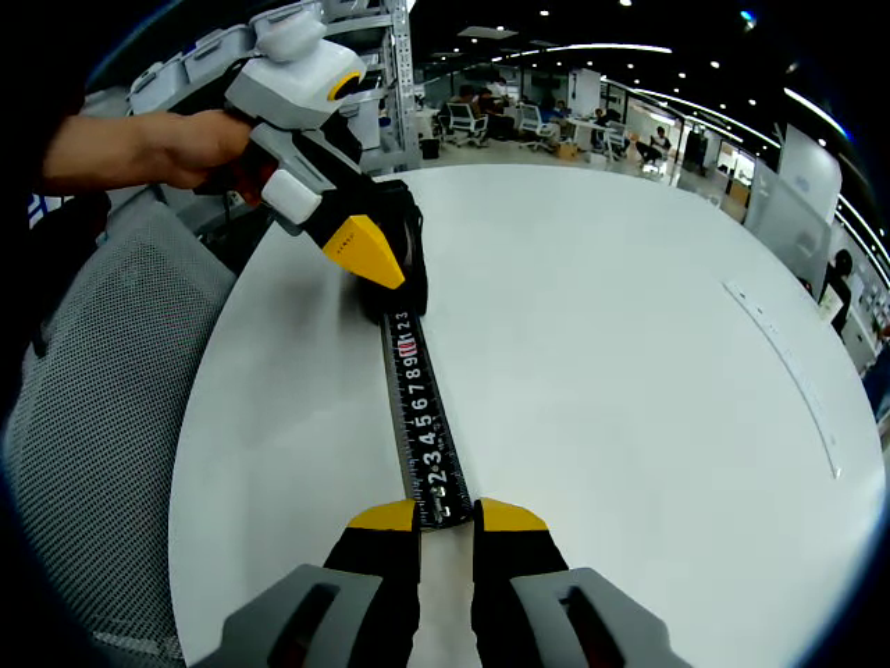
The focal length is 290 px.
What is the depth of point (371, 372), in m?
0.181
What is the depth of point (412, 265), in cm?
18.4
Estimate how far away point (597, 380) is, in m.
0.170
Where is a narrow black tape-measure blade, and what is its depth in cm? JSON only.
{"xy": [431, 466], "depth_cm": 12.1}
